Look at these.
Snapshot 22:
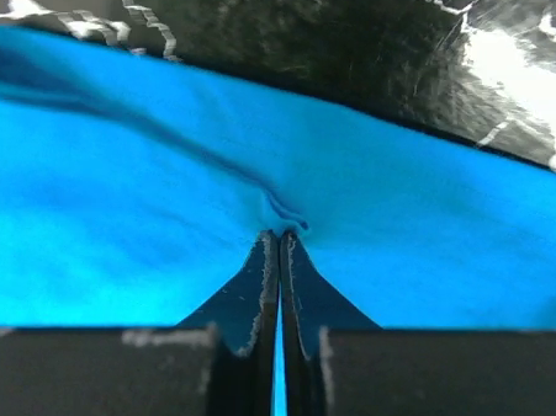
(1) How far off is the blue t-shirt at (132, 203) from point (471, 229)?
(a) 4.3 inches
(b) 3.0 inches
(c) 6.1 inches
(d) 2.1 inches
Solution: a
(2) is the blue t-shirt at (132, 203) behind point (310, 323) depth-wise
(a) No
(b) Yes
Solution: b
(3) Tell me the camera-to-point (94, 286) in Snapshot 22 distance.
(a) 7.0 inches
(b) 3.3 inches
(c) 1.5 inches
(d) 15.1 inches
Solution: a
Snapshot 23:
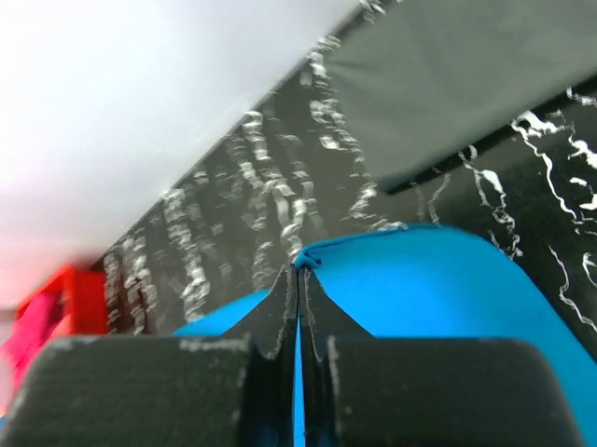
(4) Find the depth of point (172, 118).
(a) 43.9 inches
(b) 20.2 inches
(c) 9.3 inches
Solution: b
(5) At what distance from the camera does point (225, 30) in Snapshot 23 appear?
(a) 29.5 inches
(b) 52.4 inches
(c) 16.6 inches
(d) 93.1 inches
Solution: c
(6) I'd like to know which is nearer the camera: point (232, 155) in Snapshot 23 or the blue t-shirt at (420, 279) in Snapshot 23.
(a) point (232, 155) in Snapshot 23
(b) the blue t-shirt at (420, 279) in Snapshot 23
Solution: b
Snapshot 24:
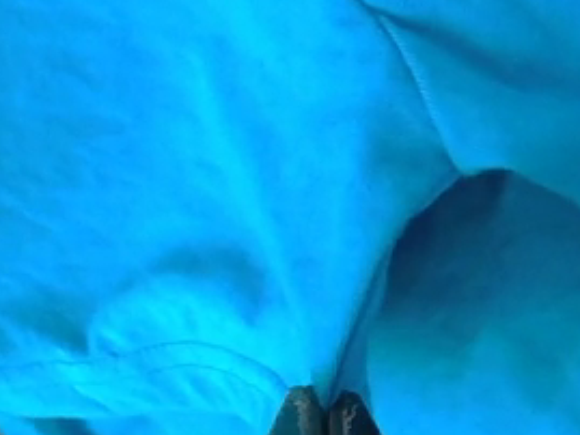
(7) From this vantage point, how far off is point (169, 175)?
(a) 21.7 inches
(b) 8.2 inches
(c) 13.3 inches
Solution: b
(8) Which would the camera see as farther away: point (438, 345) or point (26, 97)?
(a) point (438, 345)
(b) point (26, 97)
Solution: b
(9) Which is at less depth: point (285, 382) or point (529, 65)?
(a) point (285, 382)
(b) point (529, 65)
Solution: b
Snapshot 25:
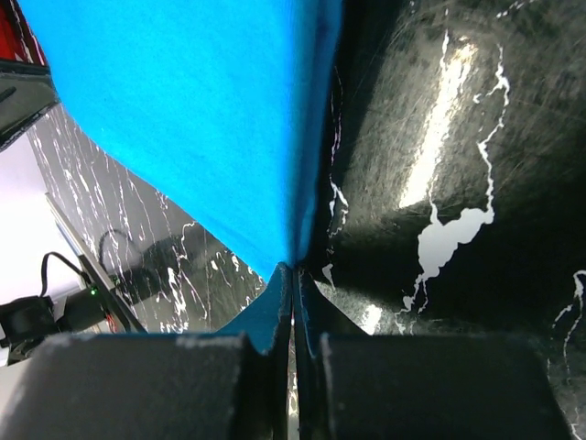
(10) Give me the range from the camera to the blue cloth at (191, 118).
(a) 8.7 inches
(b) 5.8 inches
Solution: b
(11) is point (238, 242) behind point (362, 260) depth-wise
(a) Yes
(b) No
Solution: a
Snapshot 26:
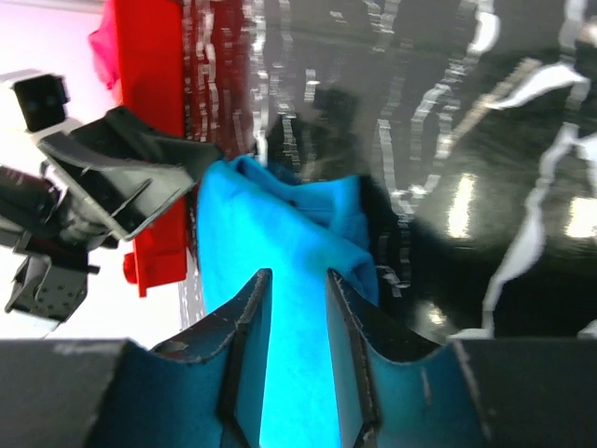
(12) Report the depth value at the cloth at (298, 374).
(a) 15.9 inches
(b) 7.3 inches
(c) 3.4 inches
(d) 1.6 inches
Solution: b
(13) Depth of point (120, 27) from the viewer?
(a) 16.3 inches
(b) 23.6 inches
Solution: a
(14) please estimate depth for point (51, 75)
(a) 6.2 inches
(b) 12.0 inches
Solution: b
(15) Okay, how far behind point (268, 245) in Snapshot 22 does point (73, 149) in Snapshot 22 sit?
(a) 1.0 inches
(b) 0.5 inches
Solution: a
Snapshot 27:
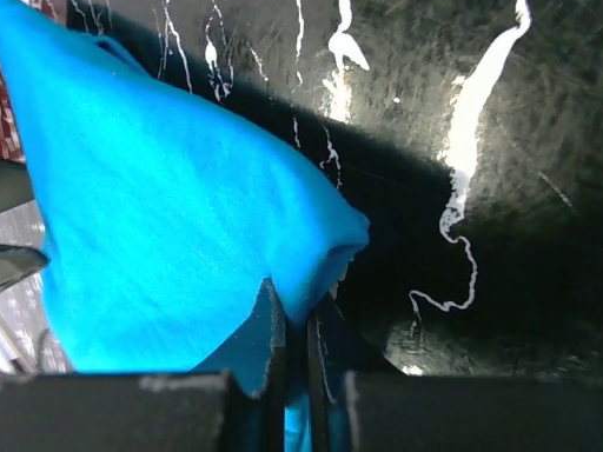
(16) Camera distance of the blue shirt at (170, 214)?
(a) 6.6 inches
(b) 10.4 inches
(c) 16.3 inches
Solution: a
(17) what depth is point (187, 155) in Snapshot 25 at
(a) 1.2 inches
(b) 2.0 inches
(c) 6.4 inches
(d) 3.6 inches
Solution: c
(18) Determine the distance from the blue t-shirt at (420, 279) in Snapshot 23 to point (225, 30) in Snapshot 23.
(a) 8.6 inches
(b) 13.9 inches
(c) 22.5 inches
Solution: b
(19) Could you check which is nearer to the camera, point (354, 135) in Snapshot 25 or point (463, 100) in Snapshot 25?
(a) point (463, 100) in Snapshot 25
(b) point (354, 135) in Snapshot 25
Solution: a
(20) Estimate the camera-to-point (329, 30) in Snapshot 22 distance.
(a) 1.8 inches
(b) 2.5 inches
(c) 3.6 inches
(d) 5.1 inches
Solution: d
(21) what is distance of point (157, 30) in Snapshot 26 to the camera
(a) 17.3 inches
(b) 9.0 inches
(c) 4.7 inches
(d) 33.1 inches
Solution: a
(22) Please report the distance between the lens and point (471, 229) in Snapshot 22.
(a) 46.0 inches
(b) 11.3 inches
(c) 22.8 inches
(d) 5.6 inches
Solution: d
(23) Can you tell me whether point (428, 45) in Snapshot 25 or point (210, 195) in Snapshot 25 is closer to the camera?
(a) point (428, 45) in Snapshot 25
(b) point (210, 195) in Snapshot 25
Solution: a
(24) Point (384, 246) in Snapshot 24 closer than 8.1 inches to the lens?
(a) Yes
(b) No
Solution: a
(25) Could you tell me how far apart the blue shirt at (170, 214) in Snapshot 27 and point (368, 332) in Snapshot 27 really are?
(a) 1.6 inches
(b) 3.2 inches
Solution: b
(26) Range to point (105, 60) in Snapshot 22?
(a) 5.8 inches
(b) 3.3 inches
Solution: a
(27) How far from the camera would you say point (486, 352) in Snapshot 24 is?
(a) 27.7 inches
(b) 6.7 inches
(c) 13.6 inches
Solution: b
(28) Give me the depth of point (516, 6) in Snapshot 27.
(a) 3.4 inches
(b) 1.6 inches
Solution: a
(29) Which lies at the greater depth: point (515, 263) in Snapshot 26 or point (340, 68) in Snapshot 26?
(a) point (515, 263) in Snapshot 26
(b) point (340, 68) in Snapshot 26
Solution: b
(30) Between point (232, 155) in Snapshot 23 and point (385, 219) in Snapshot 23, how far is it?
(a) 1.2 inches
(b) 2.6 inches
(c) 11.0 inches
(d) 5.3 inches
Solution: c
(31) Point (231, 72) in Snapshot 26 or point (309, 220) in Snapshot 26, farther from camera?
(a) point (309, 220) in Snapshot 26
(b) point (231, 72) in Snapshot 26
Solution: b
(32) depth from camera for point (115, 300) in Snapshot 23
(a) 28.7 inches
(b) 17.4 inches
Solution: a
